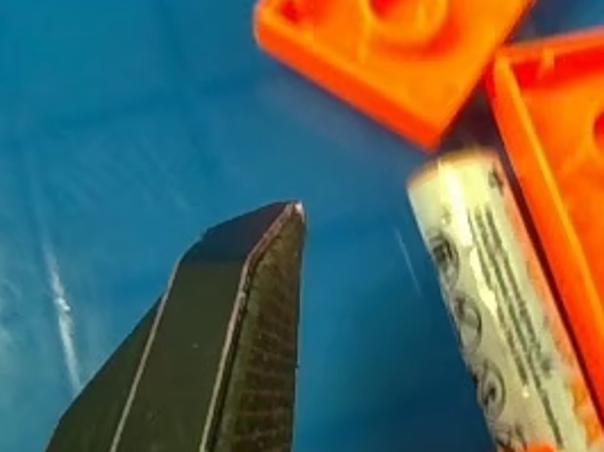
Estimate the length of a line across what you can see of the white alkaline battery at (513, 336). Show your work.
Physical size ≈ 1.4 cm
Endpoints: (464, 354), (558, 320)
Size in the image = √((558 - 464)² + (354 - 320)²) = 100 px
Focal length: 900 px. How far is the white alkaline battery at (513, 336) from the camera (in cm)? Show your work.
Distance from the camera = focal length · physical size / size in the image = 900 · 1.4 / 100 = 12.6 cm
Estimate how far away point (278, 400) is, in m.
0.082
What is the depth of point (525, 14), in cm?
15.0
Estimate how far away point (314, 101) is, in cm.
14.0
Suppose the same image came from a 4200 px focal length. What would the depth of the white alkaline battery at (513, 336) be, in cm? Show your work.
Distance from the camera = focal length · physical size / size in the image = 4200 · 1.4 / 100 = 58.8 cm
